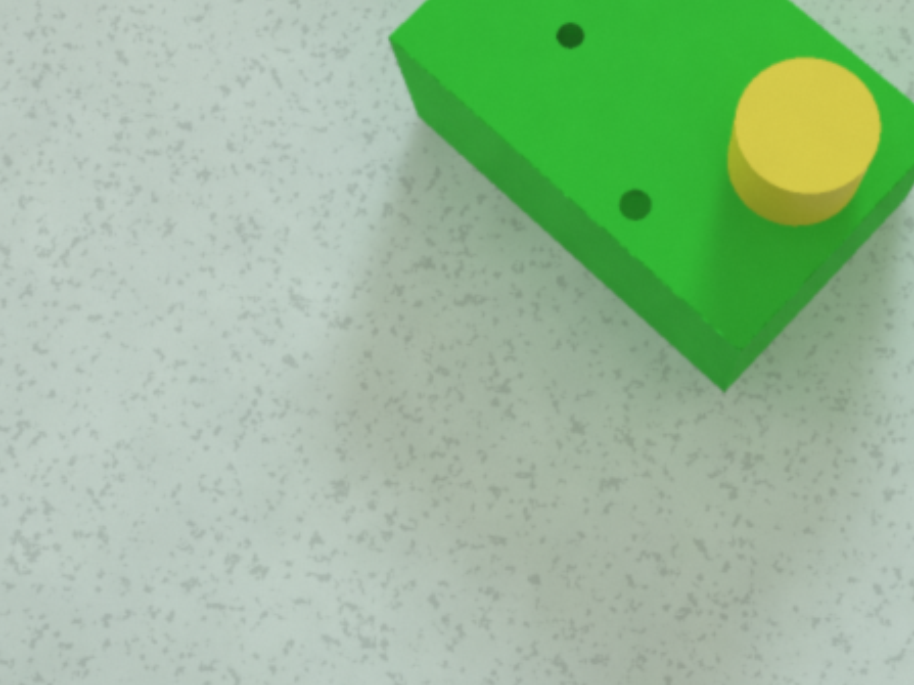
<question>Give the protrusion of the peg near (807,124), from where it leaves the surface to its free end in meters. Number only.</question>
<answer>0.03</answer>
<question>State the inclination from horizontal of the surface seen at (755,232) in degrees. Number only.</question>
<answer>0</answer>
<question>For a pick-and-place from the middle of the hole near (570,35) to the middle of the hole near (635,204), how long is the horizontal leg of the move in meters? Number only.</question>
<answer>0.05</answer>
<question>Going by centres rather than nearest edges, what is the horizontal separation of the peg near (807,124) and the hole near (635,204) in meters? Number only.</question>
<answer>0.05</answer>
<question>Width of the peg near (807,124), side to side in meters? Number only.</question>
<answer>0.04</answer>
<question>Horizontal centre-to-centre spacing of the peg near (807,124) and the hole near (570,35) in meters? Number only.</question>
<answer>0.07</answer>
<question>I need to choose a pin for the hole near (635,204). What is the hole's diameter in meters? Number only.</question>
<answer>0.01</answer>
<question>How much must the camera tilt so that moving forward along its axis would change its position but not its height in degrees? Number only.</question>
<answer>76</answer>
